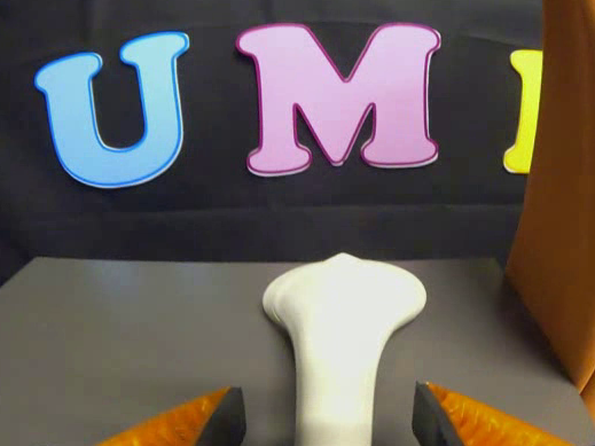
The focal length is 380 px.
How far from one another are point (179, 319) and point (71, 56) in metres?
0.63

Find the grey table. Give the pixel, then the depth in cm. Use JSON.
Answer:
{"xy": [93, 347], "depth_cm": 24.9}

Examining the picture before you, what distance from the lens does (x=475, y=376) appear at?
19.9 centimetres

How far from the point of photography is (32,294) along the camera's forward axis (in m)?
0.31

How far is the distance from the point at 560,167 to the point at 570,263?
6.7cm

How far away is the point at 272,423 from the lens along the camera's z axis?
0.19 meters

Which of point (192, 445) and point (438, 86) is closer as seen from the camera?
point (192, 445)

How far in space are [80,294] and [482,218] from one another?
70.8cm

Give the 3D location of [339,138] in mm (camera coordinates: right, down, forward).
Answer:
(72, -169, 634)

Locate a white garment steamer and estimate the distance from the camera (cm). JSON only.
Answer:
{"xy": [339, 313], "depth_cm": 22.1}

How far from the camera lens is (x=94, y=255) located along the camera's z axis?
73.7cm

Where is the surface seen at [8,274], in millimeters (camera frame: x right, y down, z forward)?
(-763, 142, 757)

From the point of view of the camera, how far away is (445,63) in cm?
57.3

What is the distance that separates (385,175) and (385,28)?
0.31 meters

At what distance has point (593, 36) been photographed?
121 mm

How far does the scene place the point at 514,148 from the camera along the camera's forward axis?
63.9 cm

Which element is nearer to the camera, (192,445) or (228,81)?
(192,445)

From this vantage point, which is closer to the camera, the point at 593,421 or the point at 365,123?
the point at 593,421

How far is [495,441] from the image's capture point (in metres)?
0.08
